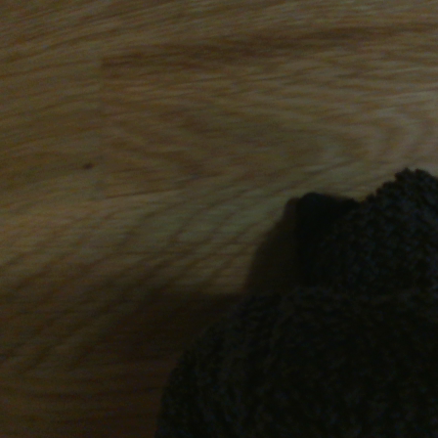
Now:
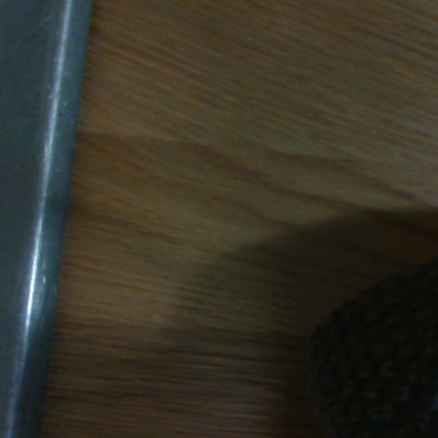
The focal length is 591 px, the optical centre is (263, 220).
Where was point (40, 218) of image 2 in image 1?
out of view
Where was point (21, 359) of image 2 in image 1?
out of view
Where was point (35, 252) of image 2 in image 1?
out of view
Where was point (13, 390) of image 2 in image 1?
out of view
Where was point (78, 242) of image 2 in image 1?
out of view
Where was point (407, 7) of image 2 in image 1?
out of view
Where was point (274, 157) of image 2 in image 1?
out of view
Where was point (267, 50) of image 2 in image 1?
out of view
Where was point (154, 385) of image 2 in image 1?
out of view
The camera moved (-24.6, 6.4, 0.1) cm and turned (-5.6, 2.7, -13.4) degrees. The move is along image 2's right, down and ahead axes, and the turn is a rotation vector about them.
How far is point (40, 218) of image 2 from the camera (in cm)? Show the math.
Match in image 1: out of view, so can't triangulate
Depth ≈ 14.6 cm
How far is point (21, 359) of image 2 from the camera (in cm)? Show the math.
Match in image 1: out of view, so can't triangulate
Depth ≈ 14.1 cm
